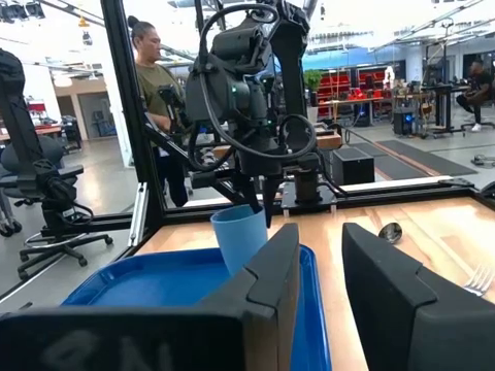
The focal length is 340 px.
Input: How far do the fingertips need to slide left or right to match up with the fork?
Output: Just about 0.227 metres to the right.
Input: Tool tip moves 0.43 metres along its heading. Still short of the fork afterwards? (Y/N)
Output: N
Input: Along the gripper frame's vertical axis, how far is the fork from where the gripper points?
Output: Estimate: 0.212 metres down.
